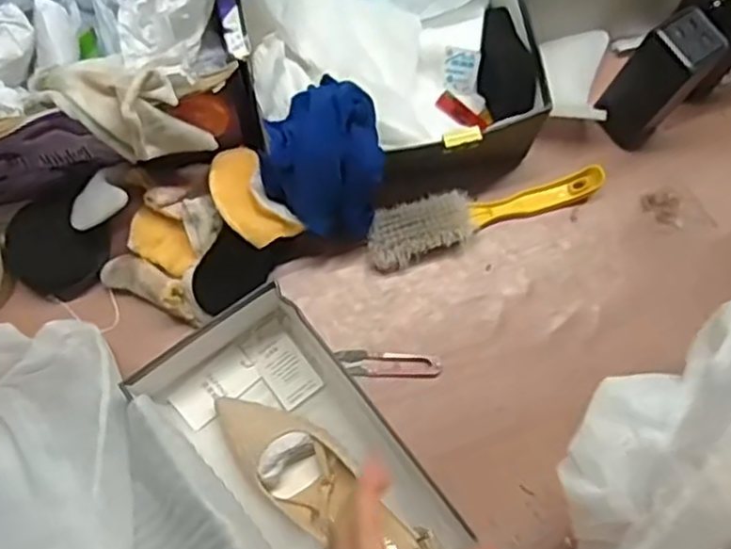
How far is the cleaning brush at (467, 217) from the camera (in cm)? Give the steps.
Edges: (366, 246), (605, 179)
True size across the line of sight ≈ 24.1 cm
Apparent size = √((605 − 366)² + (246 − 179)²) = 248 px
Focal length ≈ 710 px
Depth = focal length × true size / apparent size = 710 × 24.1 / 248 = 69.0 cm
